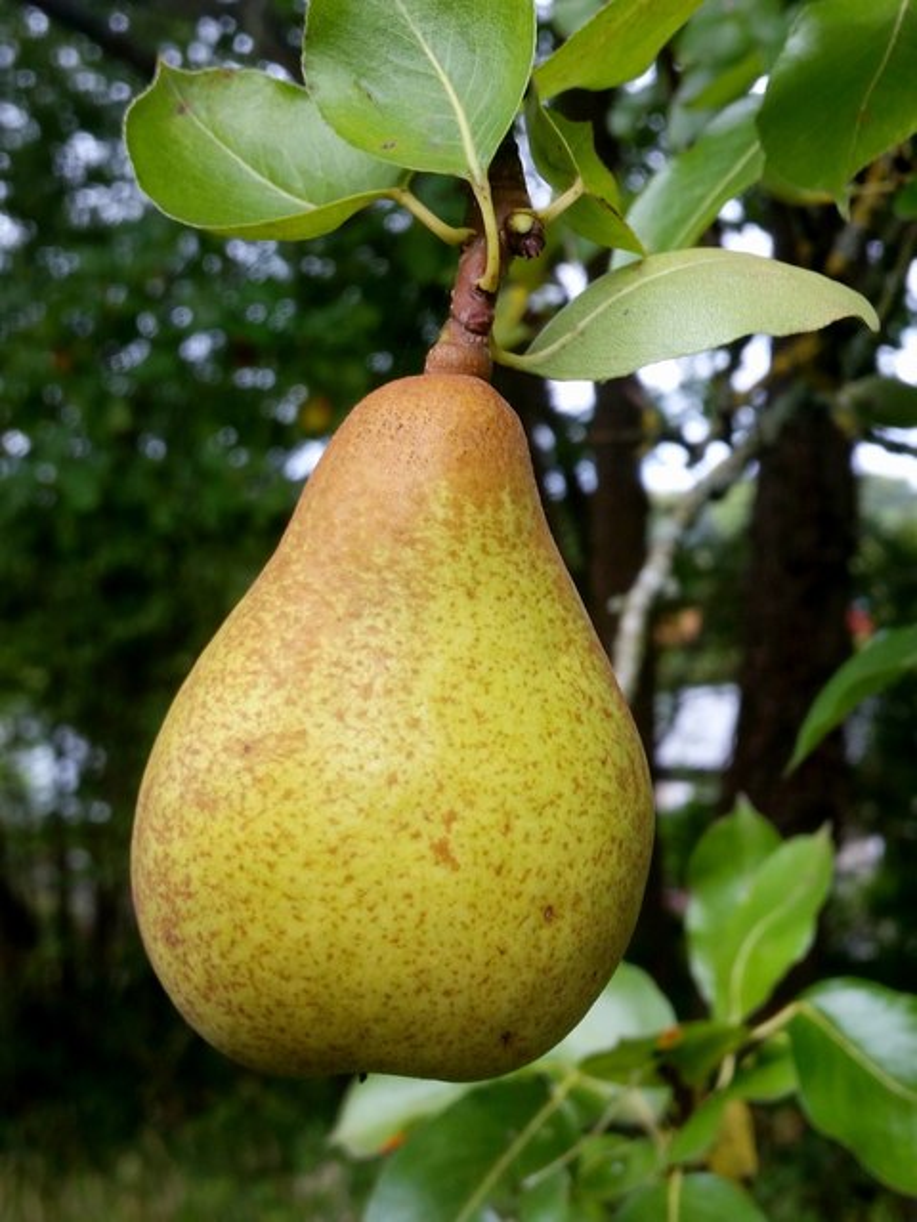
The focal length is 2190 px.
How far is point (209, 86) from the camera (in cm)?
36.6
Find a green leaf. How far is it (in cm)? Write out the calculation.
Location: (684, 314)
Opposite edges: (501, 356), (864, 298)
Size in pixels = sqrt((864 - 501)^2 + (356 - 298)^2) = 368 px
Physical size ≈ 5.5 cm
Depth = focal length * physical size / size in pixels = 2190 * 5.5 / 368 = 32.7 cm
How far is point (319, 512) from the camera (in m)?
0.351
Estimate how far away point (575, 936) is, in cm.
32.0
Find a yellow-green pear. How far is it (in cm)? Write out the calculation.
Location: (396, 774)
Opposite edges: (356, 1072), (453, 379)
Size in pixels = sqrt((453 - 356)^2 + (1072 - 379)^2) = 700 px
Physical size ≈ 10.2 cm
Depth = focal length * physical size / size in pixels = 2190 * 10.2 / 700 = 31.9 cm
